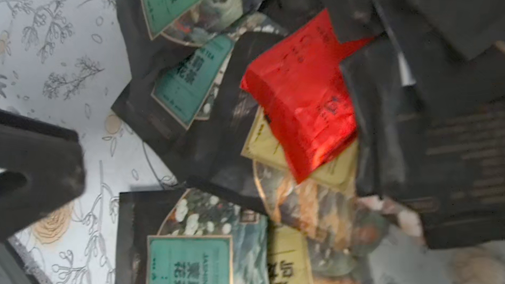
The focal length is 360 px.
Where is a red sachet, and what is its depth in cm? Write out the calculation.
Pixel: (294, 81)
Edges: (283, 39), (353, 137)
Size in the image = √((353 - 283)² + (137 - 39)²) = 120 px
True size ≈ 5.0 cm
Distance = focal length × true size / size in the image = 360 × 5.0 / 120 = 15.0 cm
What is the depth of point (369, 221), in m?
0.145
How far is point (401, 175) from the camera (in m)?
0.130
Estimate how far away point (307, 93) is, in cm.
14.7
